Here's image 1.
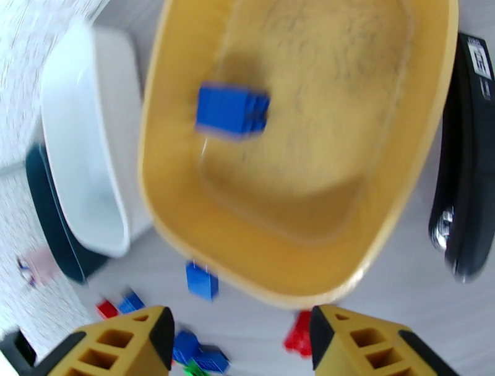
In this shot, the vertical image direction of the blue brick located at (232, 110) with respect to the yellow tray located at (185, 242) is up.
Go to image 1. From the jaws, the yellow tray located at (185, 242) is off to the left as seen in the photo.
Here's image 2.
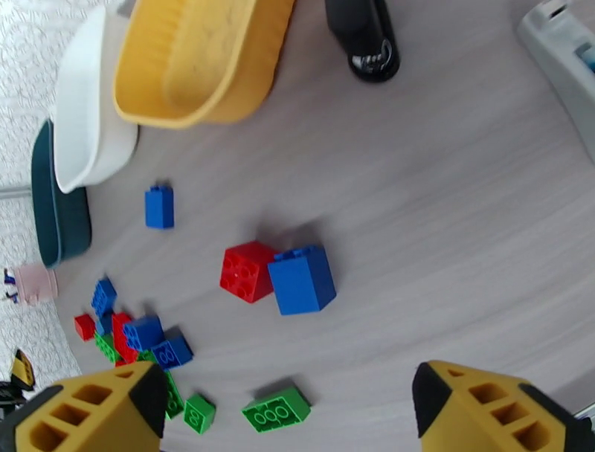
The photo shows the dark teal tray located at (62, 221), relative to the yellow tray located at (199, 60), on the left.
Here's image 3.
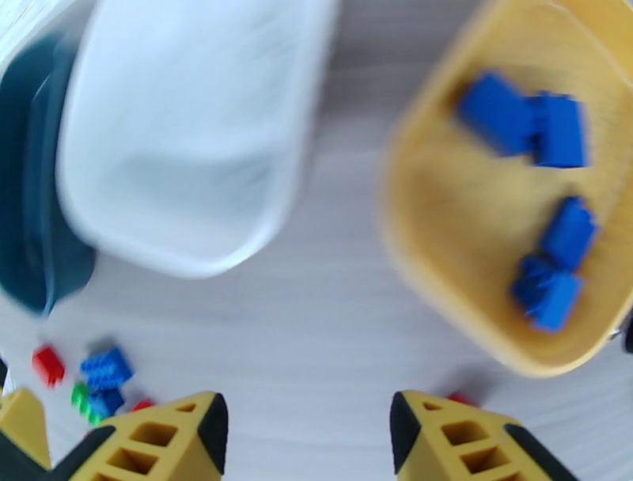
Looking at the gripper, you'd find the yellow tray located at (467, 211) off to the right in this shot.
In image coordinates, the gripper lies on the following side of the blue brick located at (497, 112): left.
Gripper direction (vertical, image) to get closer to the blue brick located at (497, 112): up.
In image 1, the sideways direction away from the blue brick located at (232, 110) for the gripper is right.
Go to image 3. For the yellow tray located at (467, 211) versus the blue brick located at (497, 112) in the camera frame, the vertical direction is down.
